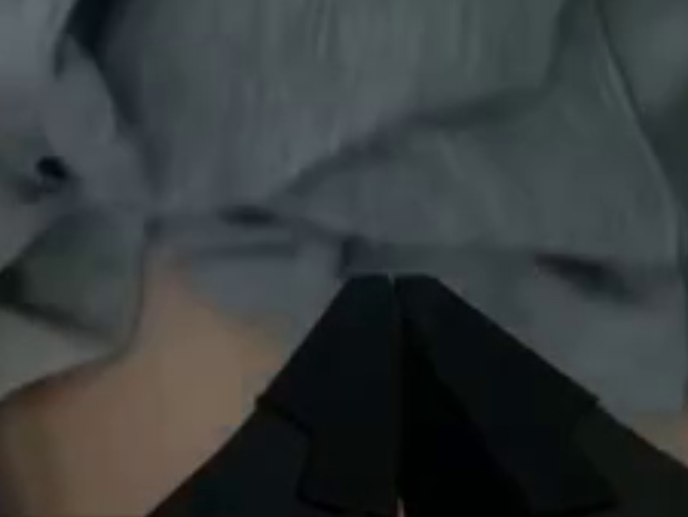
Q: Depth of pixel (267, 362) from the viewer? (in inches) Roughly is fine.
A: That's 10 inches.
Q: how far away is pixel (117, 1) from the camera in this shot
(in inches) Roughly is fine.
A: It's roughly 7 inches from the lens.
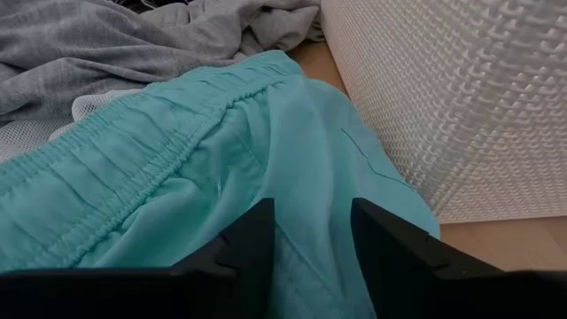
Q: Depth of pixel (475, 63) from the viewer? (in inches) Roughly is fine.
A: That's 4 inches.
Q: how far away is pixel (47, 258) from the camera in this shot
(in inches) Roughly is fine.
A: It's roughly 3 inches from the lens.
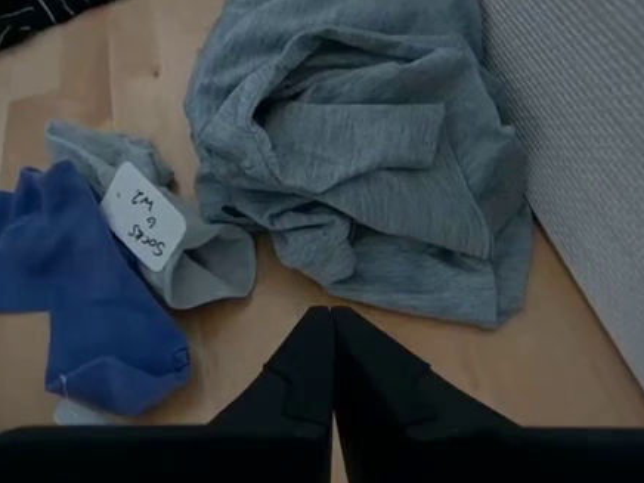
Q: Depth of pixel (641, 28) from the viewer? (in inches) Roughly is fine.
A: That's 7 inches.
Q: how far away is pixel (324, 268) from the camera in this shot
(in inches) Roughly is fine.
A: It's roughly 10 inches from the lens.
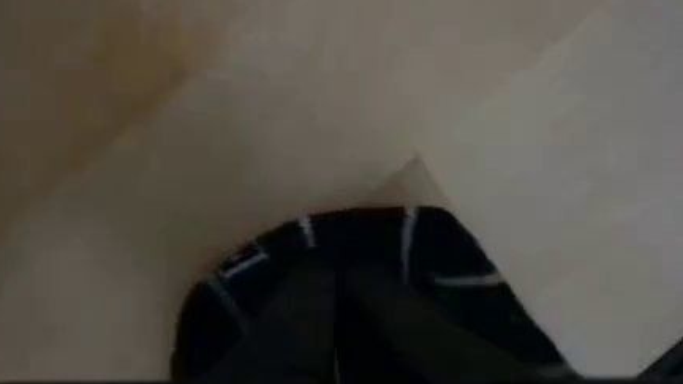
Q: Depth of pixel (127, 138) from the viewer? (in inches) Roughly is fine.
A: That's 4 inches.
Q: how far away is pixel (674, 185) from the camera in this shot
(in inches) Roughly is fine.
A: It's roughly 6 inches from the lens.
